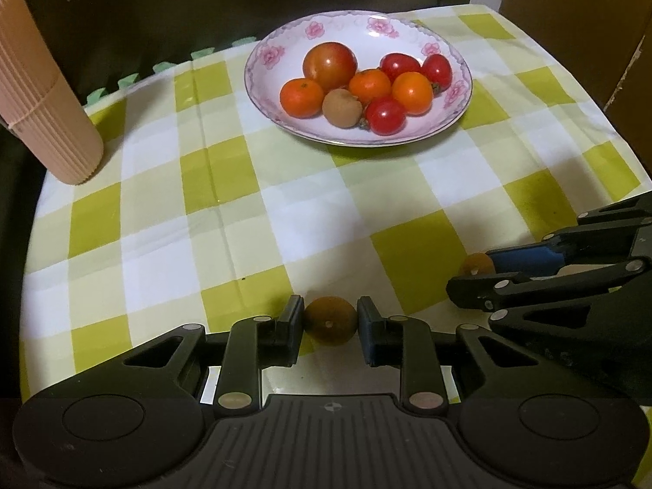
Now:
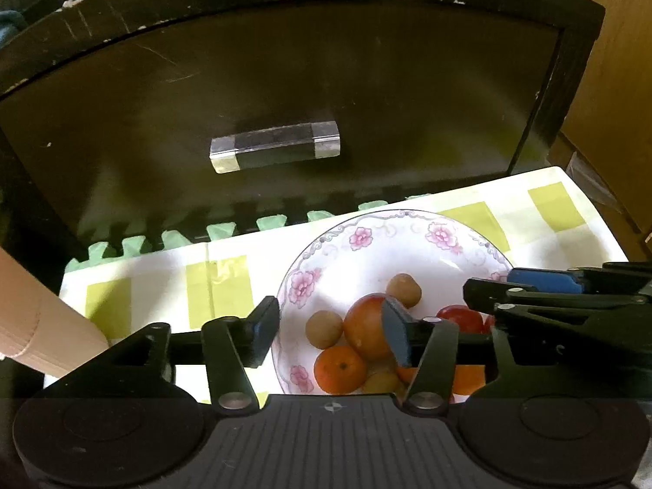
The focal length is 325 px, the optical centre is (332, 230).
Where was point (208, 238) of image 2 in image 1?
[192, 59]
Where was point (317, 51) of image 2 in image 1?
out of view
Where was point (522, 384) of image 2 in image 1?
on the gripper
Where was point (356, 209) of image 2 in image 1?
hidden
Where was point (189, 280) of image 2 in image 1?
[177, 85]
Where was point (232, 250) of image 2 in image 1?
[212, 60]
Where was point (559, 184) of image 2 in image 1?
[488, 15]
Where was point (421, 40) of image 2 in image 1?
out of view
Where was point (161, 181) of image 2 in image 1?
[157, 15]
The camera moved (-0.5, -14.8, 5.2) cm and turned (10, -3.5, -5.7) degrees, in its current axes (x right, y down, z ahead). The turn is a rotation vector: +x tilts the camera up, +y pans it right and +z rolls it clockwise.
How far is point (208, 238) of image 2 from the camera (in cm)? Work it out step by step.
Match in image 1: (192, 59)
Lens distortion: too large to triangulate
Estimated depth ≈ 27.4 cm
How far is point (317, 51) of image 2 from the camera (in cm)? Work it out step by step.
Match in image 1: out of view, so can't triangulate
Estimated depth ≈ 17.7 cm
